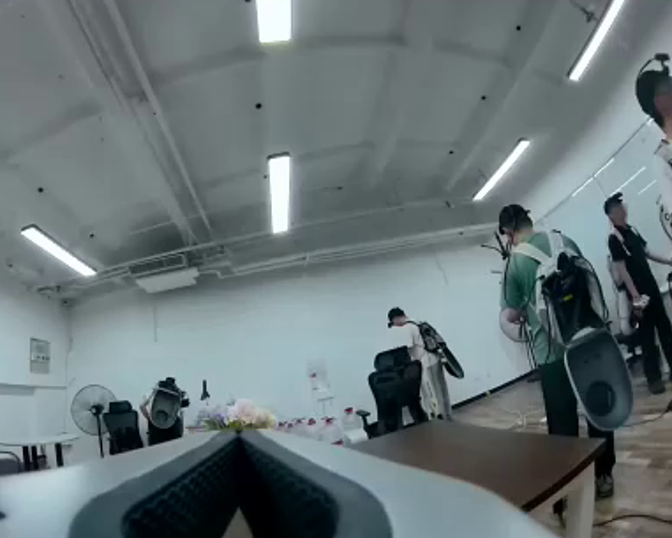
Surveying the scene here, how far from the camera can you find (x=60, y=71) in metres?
1.068

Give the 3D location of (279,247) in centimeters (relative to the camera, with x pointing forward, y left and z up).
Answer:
(413.2, 86.3, 33.9)

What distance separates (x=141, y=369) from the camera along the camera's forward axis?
2975 millimetres

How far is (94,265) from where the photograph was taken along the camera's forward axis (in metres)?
2.705

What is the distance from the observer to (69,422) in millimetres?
2247

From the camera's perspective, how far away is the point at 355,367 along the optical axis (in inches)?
145.23

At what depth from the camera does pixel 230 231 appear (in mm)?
3861

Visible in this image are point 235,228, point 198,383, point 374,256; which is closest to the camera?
point 198,383

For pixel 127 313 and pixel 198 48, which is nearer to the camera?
pixel 198 48

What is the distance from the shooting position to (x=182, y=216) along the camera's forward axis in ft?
9.198

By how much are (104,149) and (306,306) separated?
10.605ft

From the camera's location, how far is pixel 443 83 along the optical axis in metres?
3.021

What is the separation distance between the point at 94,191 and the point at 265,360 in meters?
3.073

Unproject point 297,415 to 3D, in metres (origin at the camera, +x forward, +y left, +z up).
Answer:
(3.256, 0.427, -1.947)

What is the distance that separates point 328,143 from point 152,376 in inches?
157.20

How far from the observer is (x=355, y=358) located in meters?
3.745

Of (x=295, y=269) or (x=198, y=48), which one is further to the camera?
(x=295, y=269)

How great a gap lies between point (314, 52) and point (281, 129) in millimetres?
886

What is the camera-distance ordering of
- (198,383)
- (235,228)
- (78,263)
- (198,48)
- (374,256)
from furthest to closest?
(374,256)
(235,228)
(198,383)
(78,263)
(198,48)

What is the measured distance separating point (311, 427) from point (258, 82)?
3.773 m

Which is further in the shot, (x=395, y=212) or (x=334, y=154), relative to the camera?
(x=395, y=212)

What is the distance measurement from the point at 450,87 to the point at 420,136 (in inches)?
30.98

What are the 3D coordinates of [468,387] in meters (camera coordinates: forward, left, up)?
(3.890, -2.081, -1.695)
